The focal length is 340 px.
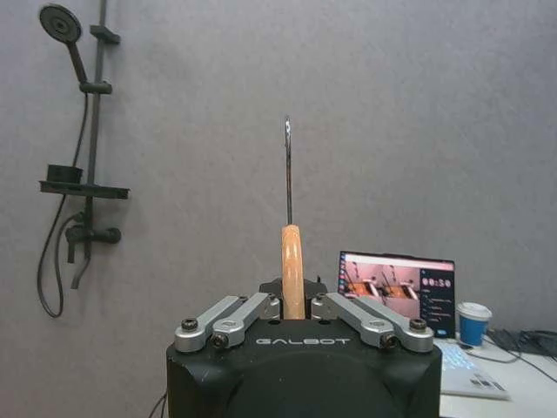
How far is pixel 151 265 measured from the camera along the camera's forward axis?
1.26 metres

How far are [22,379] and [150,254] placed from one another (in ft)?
2.38

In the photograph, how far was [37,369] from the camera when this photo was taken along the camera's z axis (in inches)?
51.90

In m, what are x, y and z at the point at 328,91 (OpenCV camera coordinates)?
(0.182, -0.415, 1.176)

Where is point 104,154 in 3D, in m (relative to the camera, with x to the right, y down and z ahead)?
(-0.633, -0.212, 1.262)

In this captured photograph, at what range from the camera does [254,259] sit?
4.016 feet

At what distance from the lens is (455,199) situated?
1.15 meters

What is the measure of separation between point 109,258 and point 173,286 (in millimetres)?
269

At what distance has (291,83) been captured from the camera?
1.19 m

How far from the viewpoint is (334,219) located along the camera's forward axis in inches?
46.93

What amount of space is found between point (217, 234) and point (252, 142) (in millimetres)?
353

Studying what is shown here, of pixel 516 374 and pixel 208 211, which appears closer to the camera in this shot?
pixel 516 374

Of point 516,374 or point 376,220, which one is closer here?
point 516,374

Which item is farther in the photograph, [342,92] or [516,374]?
[342,92]

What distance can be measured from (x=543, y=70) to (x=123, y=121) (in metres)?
1.44

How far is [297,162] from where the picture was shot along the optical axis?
115.5 centimetres

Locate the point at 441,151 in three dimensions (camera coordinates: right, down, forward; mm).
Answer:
(559, -204, 1147)

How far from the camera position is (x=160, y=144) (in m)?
1.24

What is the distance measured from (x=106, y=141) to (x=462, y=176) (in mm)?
1266

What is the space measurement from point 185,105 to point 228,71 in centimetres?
19.4

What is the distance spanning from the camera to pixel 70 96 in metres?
1.26
